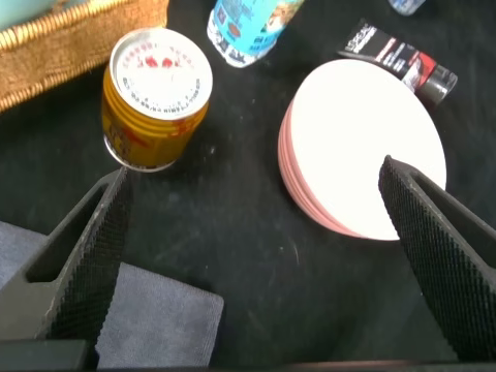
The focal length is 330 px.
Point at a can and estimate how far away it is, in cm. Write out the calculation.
Location: (158, 75)
Endpoints: (104, 90), (205, 110)
Size in pixels = √((205 - 104)² + (110 - 90)²) = 103 px
Real size ≈ 5.9 cm
Depth = focal length · real size / size in pixels = 330 · 5.9 / 103 = 18.9 cm
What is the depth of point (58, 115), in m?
0.253
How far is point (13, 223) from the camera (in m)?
0.223
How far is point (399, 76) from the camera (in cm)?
36.1
